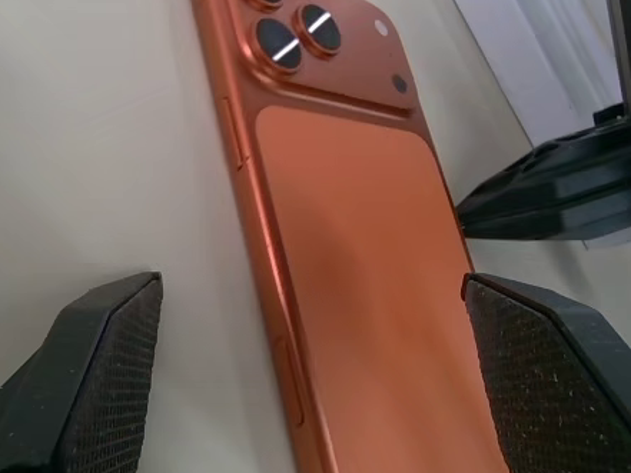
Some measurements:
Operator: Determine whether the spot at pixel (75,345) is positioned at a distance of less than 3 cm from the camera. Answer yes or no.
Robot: No.
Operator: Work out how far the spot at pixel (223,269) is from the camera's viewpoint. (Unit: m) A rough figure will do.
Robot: Around 0.11 m.
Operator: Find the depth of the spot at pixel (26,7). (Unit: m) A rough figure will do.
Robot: Around 0.10 m.
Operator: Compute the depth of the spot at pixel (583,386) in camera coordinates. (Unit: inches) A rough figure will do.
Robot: Around 3 in.
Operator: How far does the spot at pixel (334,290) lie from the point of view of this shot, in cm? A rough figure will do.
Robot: Around 12 cm.
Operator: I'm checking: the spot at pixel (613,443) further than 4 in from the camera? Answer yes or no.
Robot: No.
